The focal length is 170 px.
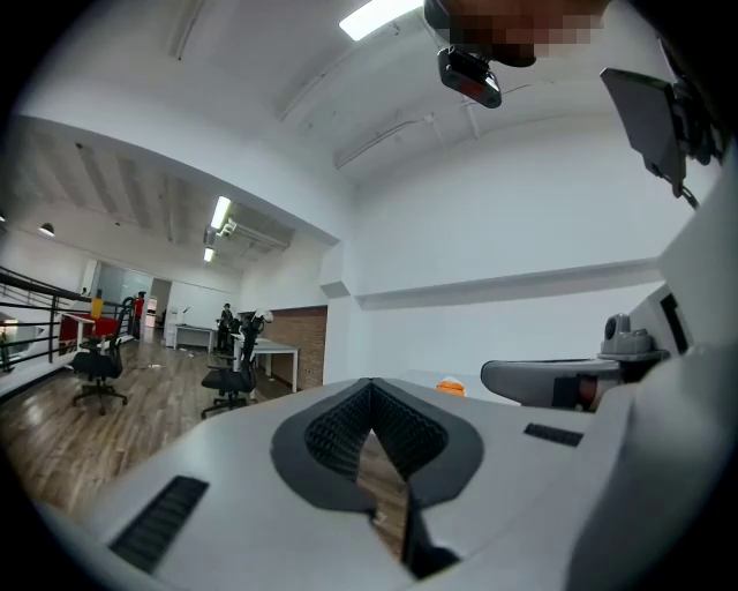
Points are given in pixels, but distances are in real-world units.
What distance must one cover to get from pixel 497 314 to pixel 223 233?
460.5 cm

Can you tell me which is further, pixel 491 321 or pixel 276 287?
pixel 276 287

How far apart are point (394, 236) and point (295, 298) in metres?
2.016

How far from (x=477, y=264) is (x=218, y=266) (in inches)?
279.49

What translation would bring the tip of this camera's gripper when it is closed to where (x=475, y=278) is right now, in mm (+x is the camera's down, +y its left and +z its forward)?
(-165, -792, 1067)

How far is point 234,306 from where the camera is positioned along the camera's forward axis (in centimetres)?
523.8

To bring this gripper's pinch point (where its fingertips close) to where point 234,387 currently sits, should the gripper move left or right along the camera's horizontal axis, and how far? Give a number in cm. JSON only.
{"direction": "left", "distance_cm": 138.2}

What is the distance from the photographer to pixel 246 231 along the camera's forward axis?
9.488 feet

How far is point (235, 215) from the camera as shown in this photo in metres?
3.064

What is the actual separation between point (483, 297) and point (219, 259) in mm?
6972

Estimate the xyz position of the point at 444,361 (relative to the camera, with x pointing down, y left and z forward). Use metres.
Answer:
(0.573, -0.640, 1.340)

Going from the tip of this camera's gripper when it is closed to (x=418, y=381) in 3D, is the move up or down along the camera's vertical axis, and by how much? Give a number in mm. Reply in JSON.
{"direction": "down", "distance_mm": 567}

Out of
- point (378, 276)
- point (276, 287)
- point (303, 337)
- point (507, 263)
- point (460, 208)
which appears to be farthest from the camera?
point (276, 287)

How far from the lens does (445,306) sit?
1437 millimetres

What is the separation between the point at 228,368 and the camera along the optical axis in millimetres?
1393

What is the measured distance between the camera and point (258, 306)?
4.039m

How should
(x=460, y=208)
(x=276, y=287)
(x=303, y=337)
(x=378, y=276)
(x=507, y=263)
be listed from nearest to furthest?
(x=507, y=263)
(x=460, y=208)
(x=378, y=276)
(x=303, y=337)
(x=276, y=287)

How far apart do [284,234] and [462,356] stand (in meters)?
4.009

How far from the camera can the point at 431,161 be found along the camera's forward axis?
5.276 feet

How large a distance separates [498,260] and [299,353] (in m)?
2.925

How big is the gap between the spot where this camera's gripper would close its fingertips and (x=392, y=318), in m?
1.667

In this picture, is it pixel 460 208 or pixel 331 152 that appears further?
pixel 331 152

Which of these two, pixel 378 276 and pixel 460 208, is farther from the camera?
pixel 378 276

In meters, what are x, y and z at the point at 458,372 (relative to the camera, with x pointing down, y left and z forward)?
(0.637, -0.730, 1.250)

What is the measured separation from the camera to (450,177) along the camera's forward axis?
1.436 metres

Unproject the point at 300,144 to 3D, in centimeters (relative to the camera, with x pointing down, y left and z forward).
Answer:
(-172.9, 78.7, 157.7)

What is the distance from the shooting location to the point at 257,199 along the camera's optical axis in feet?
4.172
